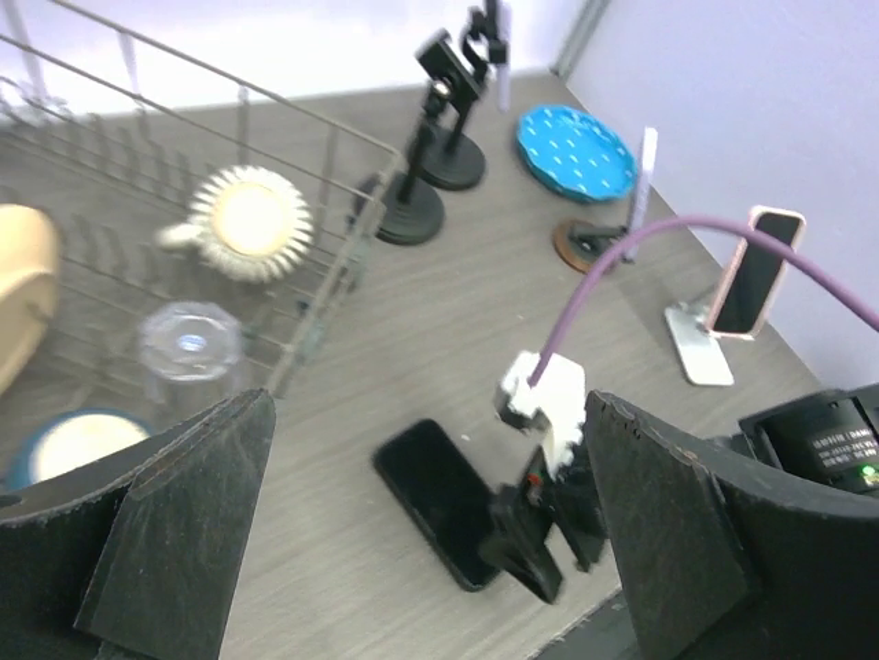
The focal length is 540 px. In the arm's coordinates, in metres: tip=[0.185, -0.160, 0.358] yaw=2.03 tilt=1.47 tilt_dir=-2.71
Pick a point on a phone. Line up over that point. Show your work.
Phone: at (426, 470)
Spot straight below the gripper: (315, 588)
Error right in the picture ≈ 0.087 m
Error up in the picture ≈ 0.100 m
Picture right, in the arm's axes = (cos(yaw), sin(yaw)) = (cos(2.03), sin(2.03)) = (-0.443, 0.896)
Picture up, in the arm's axes = (-sin(yaw), cos(yaw)) = (-0.896, -0.443)
Move = error right × picture right + error up × picture up = 0.087 × (-0.443, 0.896) + 0.100 × (-0.896, -0.443) = (-0.128, 0.034) m
New position = tip + move = (0.185, -0.160) + (-0.128, 0.034) = (0.057, -0.126) m
Length of the move = √((-0.128)² + 0.034²) = 0.132 m
Already lined up (within 0.02 m)? 0.132 ≥ 0.02, so no
